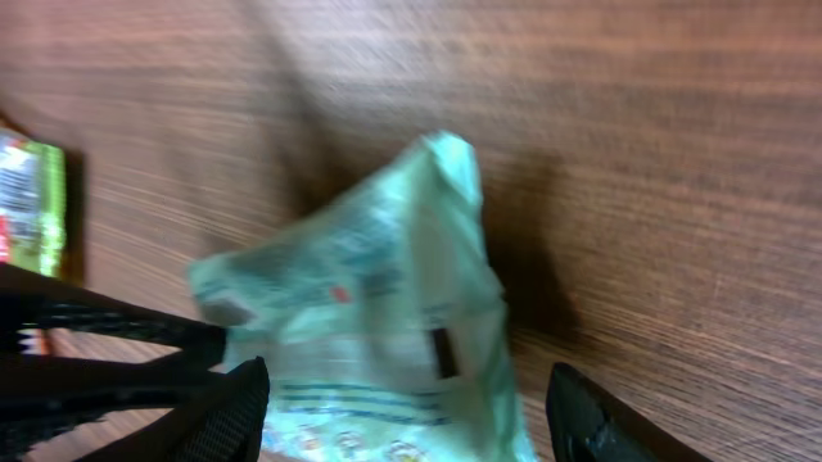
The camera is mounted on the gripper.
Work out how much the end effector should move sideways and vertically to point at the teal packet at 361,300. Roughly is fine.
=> Left by 0.01m, up by 0.01m
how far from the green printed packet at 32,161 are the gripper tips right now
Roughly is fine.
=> 0.23m
